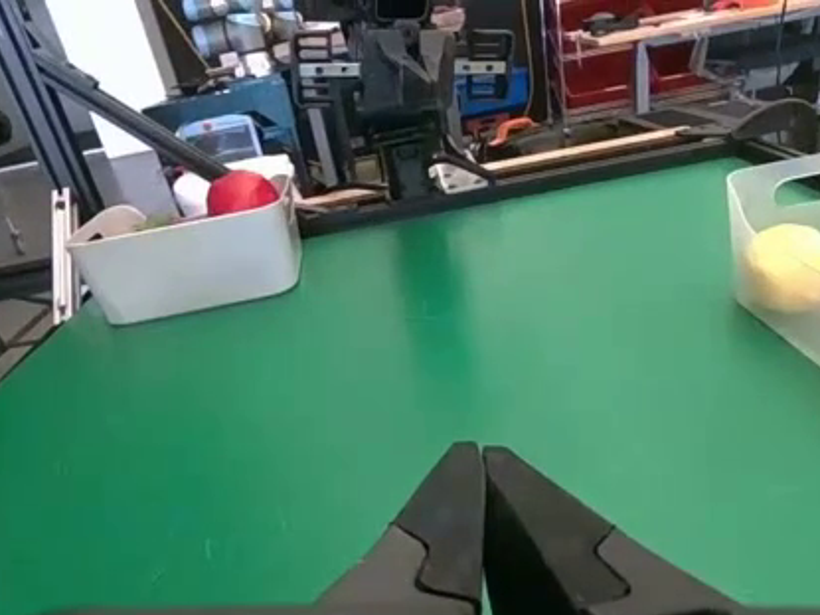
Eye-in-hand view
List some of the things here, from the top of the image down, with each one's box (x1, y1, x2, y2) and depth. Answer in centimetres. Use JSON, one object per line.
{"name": "red apple", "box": [207, 170, 281, 216], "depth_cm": 55.2}
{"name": "white plastic basket", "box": [67, 176, 300, 324], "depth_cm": 55.3}

